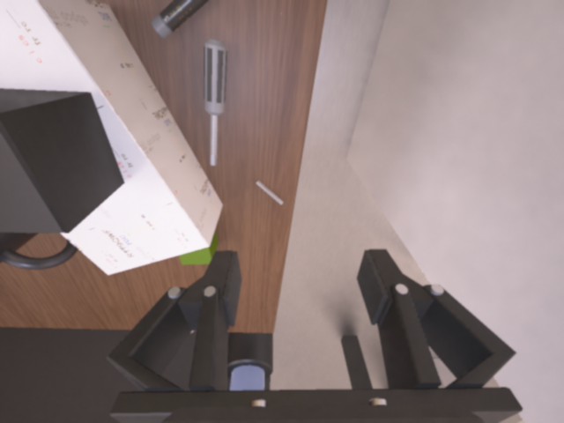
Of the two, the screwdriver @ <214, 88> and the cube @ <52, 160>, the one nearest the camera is the cube.
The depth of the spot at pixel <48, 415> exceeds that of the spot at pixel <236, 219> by 17.5 cm.
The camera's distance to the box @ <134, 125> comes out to 14.3 cm.
